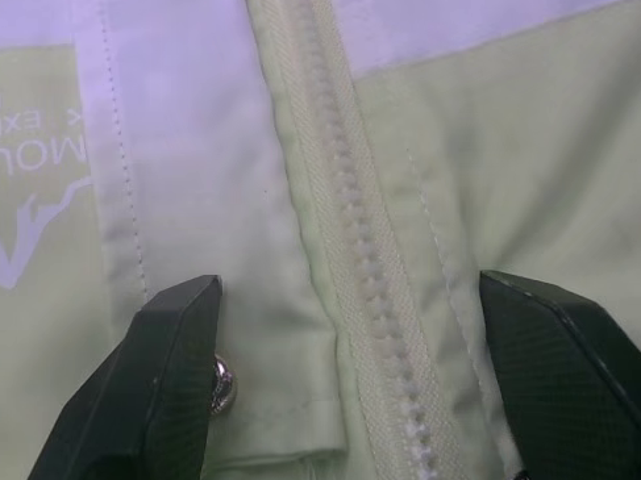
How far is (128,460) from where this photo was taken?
0.188 ft

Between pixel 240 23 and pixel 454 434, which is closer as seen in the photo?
pixel 454 434

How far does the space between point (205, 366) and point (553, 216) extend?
74 millimetres

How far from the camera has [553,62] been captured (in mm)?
118

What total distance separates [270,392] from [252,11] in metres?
0.087

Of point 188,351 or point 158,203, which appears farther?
point 158,203

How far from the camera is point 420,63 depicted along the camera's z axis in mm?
118

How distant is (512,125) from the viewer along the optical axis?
0.113 m

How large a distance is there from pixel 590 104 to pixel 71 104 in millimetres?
112

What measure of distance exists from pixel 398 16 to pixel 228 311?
0.257ft

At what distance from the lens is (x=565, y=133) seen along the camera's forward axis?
0.112 metres

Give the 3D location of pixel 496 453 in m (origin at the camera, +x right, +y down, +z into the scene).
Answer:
(0.029, 0.036, 0.086)

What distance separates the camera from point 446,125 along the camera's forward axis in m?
0.112

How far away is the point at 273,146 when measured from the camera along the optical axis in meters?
0.110

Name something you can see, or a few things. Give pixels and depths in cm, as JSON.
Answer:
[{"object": "pale zipper", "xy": [359, 247], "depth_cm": 10.1}]

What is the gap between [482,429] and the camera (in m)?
0.088

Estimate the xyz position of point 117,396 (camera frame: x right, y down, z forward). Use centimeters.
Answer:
(-2.5, 2.0, 6.3)
